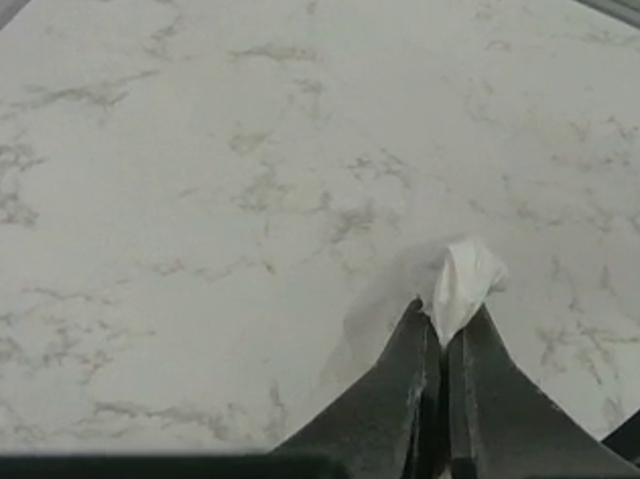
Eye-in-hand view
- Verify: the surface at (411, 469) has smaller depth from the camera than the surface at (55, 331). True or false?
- True
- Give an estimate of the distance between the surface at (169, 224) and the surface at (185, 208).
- 1.6 cm
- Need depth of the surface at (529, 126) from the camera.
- 57.2 cm
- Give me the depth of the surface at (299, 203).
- 57.1 cm
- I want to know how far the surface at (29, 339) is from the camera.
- 55.6 cm
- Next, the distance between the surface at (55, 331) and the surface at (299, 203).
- 17.9 cm
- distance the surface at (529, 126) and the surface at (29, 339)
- 37.1 cm
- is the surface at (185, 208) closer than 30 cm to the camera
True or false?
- False
